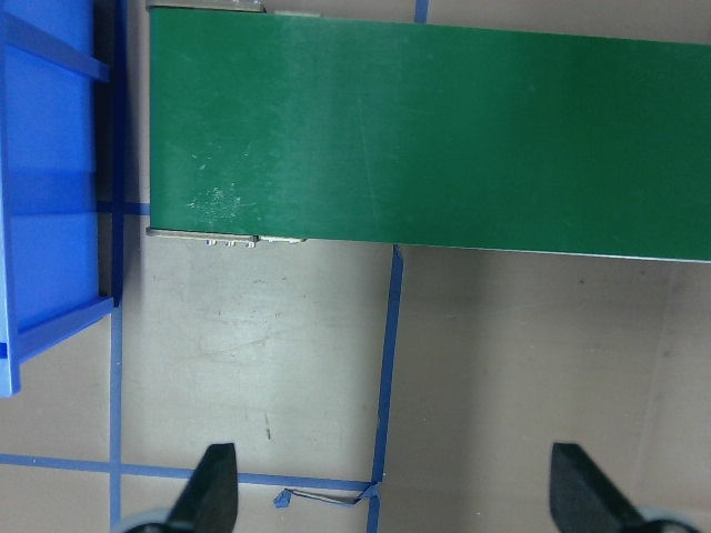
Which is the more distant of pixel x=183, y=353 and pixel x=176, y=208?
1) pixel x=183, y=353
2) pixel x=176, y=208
1
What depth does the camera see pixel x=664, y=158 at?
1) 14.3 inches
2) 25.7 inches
1
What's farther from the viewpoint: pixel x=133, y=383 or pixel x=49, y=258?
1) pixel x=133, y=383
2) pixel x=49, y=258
1
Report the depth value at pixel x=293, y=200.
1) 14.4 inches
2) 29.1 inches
1
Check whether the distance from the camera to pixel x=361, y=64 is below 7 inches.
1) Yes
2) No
2
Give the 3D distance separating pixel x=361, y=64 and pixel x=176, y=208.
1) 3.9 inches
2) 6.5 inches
2
